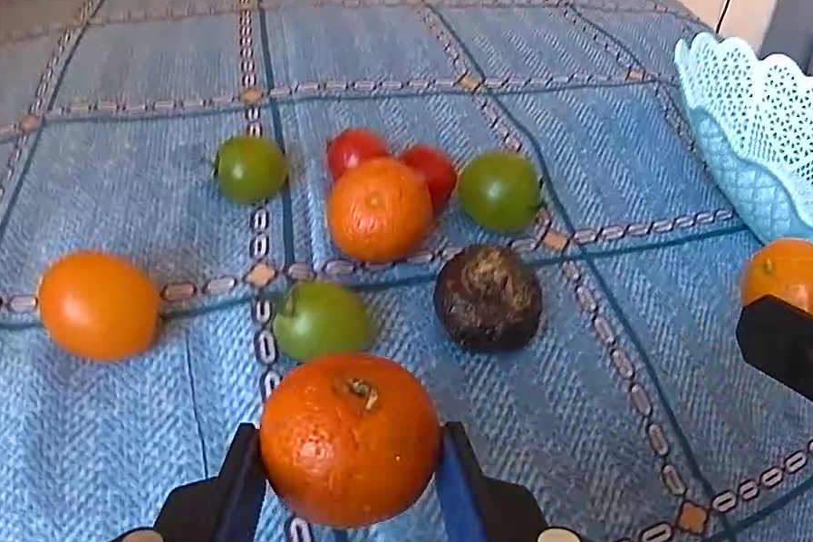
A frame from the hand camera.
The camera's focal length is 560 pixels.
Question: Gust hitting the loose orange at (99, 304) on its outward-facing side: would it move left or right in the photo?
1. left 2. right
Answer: 2

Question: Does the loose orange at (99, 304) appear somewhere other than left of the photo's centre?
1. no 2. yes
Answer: 1

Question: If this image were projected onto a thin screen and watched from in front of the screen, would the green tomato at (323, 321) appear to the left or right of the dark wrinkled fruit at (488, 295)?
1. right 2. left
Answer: 2

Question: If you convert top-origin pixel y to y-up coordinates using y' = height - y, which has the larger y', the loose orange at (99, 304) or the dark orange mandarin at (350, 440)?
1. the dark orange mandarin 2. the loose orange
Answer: 2

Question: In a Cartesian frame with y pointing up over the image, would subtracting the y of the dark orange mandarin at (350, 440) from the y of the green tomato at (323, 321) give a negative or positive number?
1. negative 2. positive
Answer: 2

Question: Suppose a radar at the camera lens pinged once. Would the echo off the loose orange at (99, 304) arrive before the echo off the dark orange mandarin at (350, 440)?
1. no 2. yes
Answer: 1

